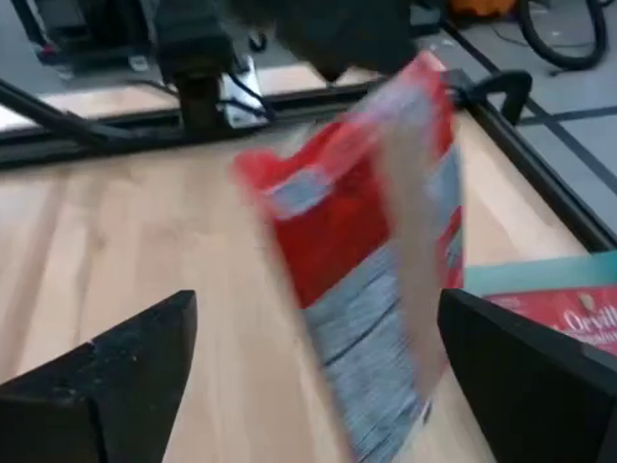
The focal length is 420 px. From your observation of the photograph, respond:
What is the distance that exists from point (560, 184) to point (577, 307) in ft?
0.625

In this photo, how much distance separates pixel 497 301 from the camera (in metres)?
0.320

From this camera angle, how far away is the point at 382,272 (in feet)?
0.443

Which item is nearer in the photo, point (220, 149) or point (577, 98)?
point (220, 149)

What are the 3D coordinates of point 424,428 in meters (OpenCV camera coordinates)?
(0.084, 0.144, 0.309)

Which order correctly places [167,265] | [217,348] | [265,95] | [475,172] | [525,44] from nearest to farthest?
[217,348] < [167,265] < [475,172] < [265,95] < [525,44]

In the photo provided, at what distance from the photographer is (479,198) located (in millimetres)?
473

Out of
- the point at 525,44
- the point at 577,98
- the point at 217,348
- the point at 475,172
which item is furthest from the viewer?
the point at 525,44

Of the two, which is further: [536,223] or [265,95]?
[265,95]

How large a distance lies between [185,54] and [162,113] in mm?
117

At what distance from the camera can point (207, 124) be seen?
528 mm

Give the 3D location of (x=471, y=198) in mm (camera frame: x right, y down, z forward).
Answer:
(177, -36, 473)

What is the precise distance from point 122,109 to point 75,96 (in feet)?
0.313

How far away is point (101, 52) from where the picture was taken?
7.743 feet

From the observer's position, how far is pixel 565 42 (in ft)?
8.583

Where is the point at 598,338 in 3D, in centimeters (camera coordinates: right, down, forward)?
(20.4, 7.6, 31.0)

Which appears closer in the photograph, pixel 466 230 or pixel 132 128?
pixel 466 230

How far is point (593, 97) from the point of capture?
221.0 centimetres

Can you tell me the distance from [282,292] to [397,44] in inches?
10.62

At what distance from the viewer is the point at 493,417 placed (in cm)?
8.7

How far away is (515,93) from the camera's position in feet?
1.936

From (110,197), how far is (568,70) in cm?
266.6

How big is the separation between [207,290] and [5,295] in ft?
0.648
